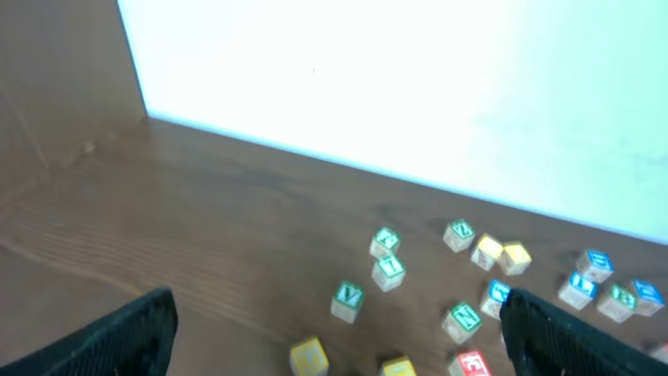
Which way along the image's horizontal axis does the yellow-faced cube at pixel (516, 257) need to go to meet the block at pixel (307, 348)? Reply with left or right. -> left
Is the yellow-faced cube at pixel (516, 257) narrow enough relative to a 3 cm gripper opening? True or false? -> false
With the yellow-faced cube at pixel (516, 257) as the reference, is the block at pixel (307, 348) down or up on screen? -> down
